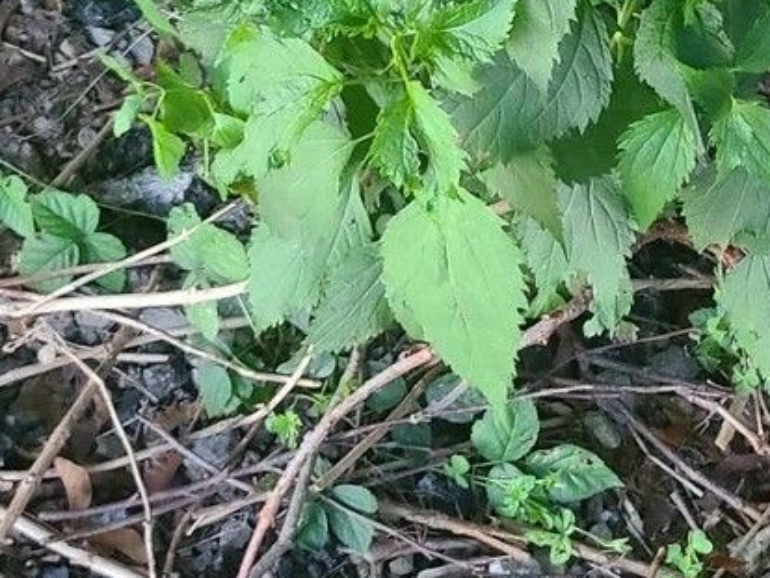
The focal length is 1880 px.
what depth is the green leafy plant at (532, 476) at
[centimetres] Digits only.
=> 105
